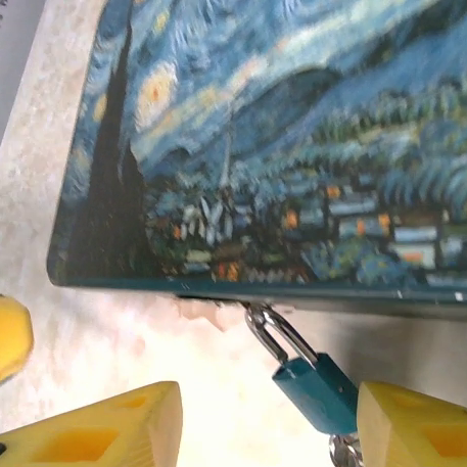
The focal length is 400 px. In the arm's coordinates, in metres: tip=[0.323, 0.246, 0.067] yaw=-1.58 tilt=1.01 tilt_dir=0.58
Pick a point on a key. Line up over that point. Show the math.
Key: pixel (346, 463)
Where the gripper would land: (338, 398)
Offset right in the image ~ -0.015 m
Offset up in the image ~ -0.021 m
Image right, in the arm's axes = (cos(yaw), sin(yaw)) = (cos(-1.58), sin(-1.58)) = (-0.009, -1.000)
Image up, in the arm's axes = (-sin(yaw), cos(yaw)) = (1.000, -0.009)
Move = offset right * image right + offset up * image up = -0.015 * (-0.009, -1.000) + (-0.021) * (1.000, -0.009) = (-0.021, 0.015) m
New position = tip + move = (0.323, 0.246) + (-0.021, 0.015) = (0.302, 0.261) m
Length of the move = sqrt((-0.021)**2 + 0.015**2) = 0.026 m
Lined up before the move (within 0.02 m)? 0.026 >= 0.02, so no
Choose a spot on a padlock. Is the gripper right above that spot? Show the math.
Padlock: pixel (314, 393)
Where the gripper would land: (338, 398)
Offset right in the image ~ -0.007 m
Offset up in the image ~ 0.001 m
Image right, in the arm's axes = (cos(yaw), sin(yaw)) = (cos(-1.58), sin(-1.58)) = (-0.009, -1.000)
Image up, in the arm's axes = (-sin(yaw), cos(yaw)) = (1.000, -0.009)
Move = offset right * image right + offset up * image up = -0.007 * (-0.009, -1.000) + 0.001 * (1.000, -0.009) = (0.001, 0.007) m
New position = tip + move = (0.323, 0.246) + (0.001, 0.007) = (0.324, 0.253) m
Length of the move = sqrt(0.001**2 + 0.007**2) = 0.007 m
Lined up (within 0.02 m)? 0.007 < 0.02, so yes
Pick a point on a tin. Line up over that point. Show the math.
Tin: pixel (349, 153)
Where the gripper would land: (338, 398)
Offset right in the image ~ 0.036 m
Offset up in the image ~ 0.041 m
Image right, in the arm's axes = (cos(yaw), sin(yaw)) = (cos(-1.58), sin(-1.58)) = (-0.009, -1.000)
Image up, in the arm's axes = (-sin(yaw), cos(yaw)) = (1.000, -0.009)
Move = offset right * image right + offset up * image up = 0.036 * (-0.009, -1.000) + 0.041 * (1.000, -0.009) = (0.041, -0.036) m
New position = tip + move = (0.323, 0.246) + (0.041, -0.036) = (0.364, 0.210) m
Length of the move = sqrt(0.041**2 + (-0.036)**2) = 0.055 m
Lined up before the move (within 0.02 m)? 0.055 >= 0.02, so no
